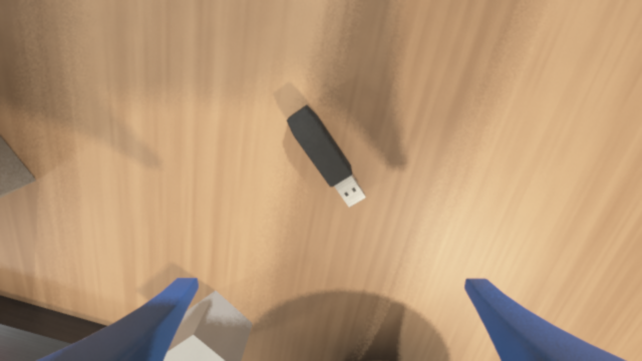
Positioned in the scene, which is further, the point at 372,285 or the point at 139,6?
the point at 372,285

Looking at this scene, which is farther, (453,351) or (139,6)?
(453,351)

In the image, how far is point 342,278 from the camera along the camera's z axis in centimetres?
15.1

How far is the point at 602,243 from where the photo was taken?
0.139m

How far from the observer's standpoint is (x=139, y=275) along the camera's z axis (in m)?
0.154

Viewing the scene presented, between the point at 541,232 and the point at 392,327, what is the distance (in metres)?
0.084

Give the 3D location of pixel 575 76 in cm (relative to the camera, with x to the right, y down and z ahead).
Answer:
(9.4, -3.8, 11.5)

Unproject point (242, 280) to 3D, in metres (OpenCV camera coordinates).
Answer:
(-0.039, 0.049, 0.154)

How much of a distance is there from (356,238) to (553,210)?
0.086m

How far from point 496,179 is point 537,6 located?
0.211 feet

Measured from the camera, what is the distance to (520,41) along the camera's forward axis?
111mm

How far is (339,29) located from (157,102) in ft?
0.250

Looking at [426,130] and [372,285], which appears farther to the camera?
[372,285]

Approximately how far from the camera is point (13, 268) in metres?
0.156

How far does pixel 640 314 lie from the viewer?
15.3cm

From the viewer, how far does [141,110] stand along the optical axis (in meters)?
0.125

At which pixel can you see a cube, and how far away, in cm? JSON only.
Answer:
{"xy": [211, 332], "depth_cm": 13.9}

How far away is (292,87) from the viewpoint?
0.120 meters

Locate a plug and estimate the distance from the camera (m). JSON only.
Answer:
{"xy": [325, 153], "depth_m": 0.116}
